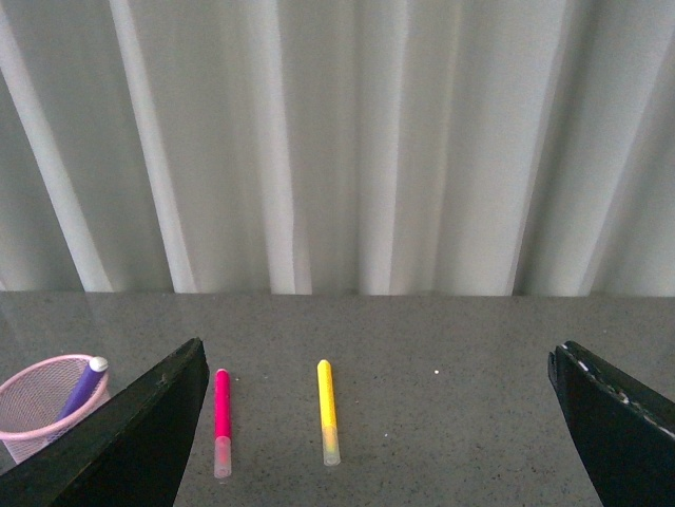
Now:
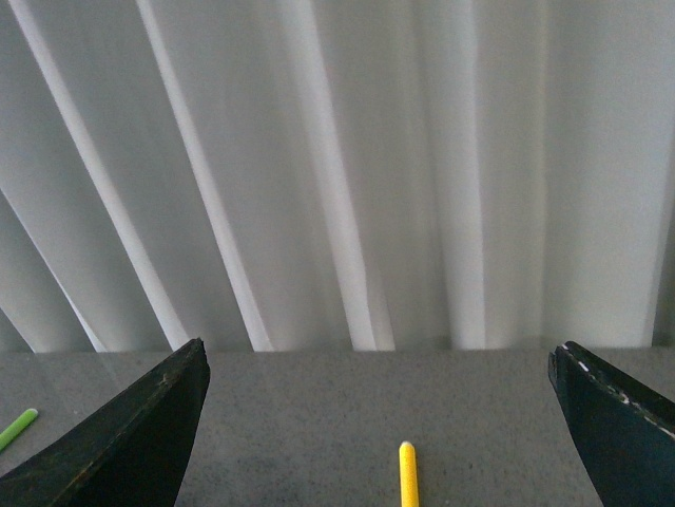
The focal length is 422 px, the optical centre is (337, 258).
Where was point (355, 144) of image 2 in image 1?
[296, 100]
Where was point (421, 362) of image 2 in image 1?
[335, 304]
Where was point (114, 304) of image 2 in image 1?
[22, 239]
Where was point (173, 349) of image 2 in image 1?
[88, 288]
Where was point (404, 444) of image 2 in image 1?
[322, 361]
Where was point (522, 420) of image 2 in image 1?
[416, 345]
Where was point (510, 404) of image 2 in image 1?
[407, 333]
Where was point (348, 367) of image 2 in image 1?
[269, 306]
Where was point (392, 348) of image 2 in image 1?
[309, 291]
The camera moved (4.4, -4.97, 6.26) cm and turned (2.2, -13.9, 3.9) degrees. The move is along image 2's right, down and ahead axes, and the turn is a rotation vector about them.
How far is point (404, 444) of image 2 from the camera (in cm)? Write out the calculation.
Match in image 1: (322, 361)
Lens distortion: small
With the camera's turn undone = (322, 361) rotated by (-2.2, 13.9, -3.9) degrees = (434, 378)
Disparity in y = 378 - 444 = -66 px
Pixels from centre = 378 - 258 = 120 px
Depth = (focal length × move down - pixels from centre × move ahead) / disparity = (422 × (-4.97) - 120 × 6.26) / (-66) = (-2097.34 - 751.2) / (-66) = -2848.54 / (-66) = 43.2 cm
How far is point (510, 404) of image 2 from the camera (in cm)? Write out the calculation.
Match in image 1: (407, 333)
Lens distortion: small
With the camera's turn undone = (407, 333) rotated by (-2.2, 13.9, -3.9) degrees = (526, 347)
Disparity in y = 347 - 404 = -57 px
Pixels from centre = 347 - 258 = 89 px
Depth = (focal length × move down - pixels from centre × move ahead) / disparity = (422 × (-4.97) - 89 × 6.26) / (-57) = (-2097.34 - 557.14) / (-57) = -2654.48 / (-57) = 46.6 cm
